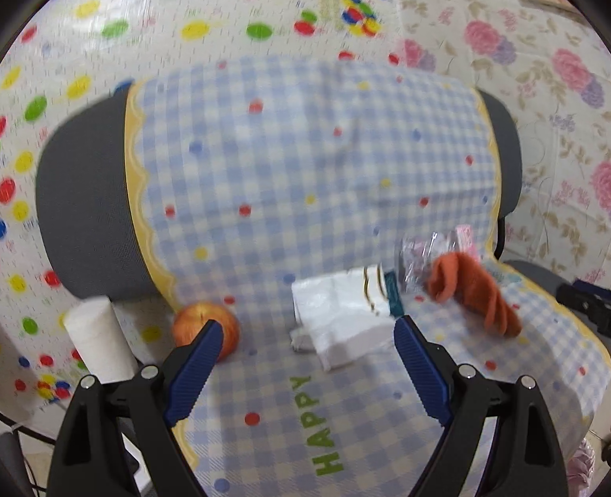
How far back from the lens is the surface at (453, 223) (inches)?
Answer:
About 13.9 inches.
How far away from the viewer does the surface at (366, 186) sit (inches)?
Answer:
Roughly 11.5 inches from the viewpoint.
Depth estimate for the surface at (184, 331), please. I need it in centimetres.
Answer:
That's 24.0 centimetres.
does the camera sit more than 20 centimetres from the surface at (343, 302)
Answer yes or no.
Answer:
Yes.
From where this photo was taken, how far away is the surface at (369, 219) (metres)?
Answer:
That's 0.308 metres.
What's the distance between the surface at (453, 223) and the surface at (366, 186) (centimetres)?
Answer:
approx 18.5 centimetres
